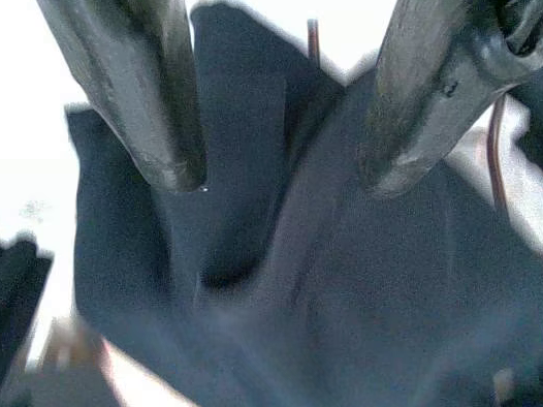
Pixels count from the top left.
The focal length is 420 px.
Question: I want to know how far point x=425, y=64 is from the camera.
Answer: It's 0.060m away.

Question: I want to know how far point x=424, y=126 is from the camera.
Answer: Point x=424, y=126 sits about 0.067m away.

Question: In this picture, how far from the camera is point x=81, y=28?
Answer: Depth: 0.051m.

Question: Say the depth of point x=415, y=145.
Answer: Roughly 0.073m from the viewpoint.

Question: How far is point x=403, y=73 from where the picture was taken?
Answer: It's 0.066m away.

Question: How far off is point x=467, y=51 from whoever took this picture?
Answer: 0.054m from the camera.

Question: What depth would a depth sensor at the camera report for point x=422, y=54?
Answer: Roughly 0.060m.

